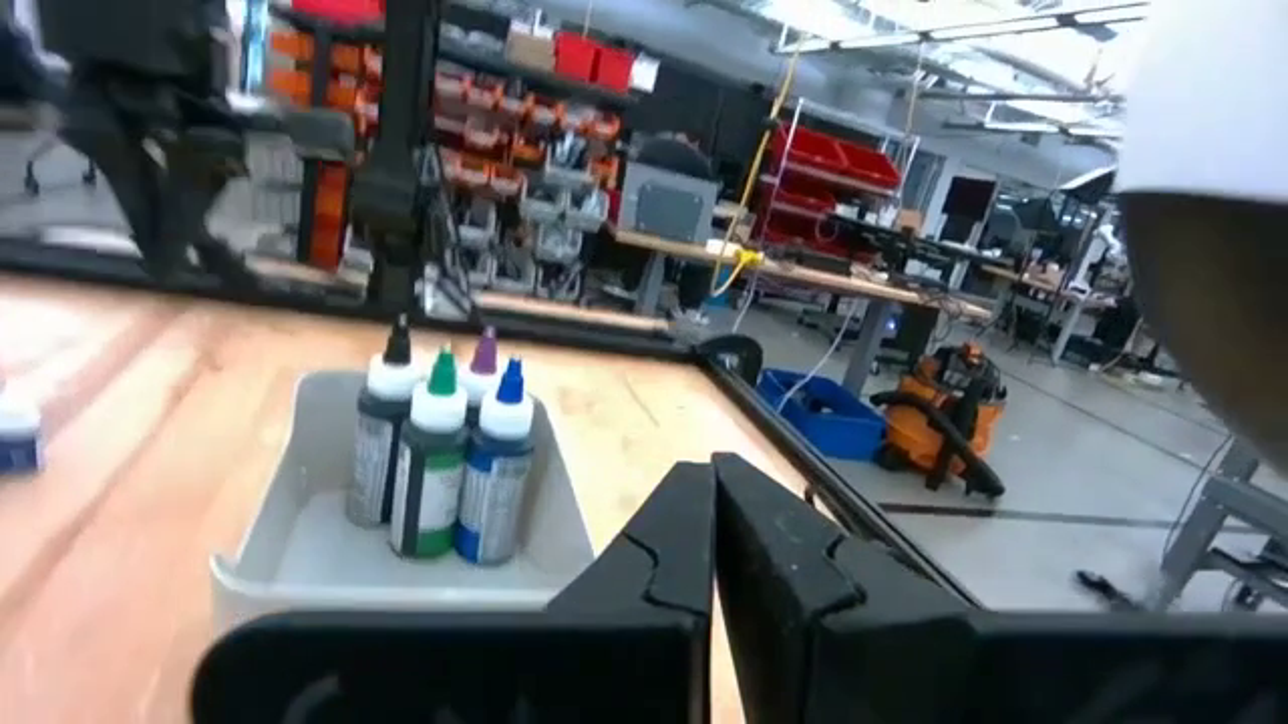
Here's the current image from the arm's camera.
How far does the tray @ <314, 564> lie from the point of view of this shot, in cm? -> 33.5 cm
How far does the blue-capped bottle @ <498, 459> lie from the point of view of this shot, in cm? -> 34.2 cm
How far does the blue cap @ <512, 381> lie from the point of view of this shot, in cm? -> 33.8 cm
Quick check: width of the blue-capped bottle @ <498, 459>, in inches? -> 1.3 in
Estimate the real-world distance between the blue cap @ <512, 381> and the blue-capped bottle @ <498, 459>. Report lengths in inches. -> 1.7 in
